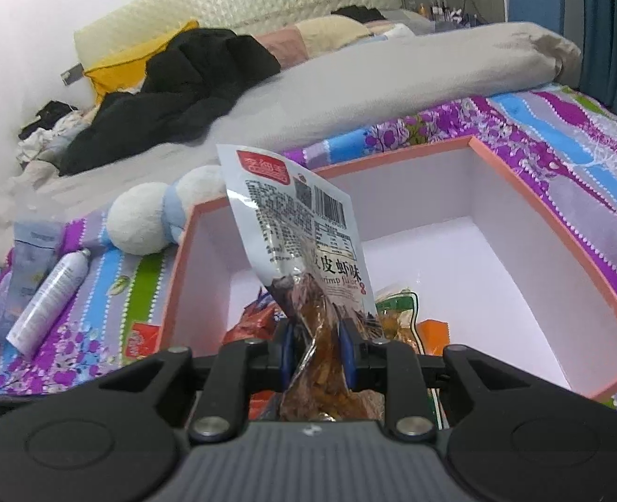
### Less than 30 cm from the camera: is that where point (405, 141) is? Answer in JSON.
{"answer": false}

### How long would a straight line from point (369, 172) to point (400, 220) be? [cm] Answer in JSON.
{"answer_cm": 8.2}

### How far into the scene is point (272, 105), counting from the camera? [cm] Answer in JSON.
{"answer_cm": 71.9}

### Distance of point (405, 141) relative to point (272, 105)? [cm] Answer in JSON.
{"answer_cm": 33.0}

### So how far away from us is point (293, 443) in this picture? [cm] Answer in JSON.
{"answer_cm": 5.3}

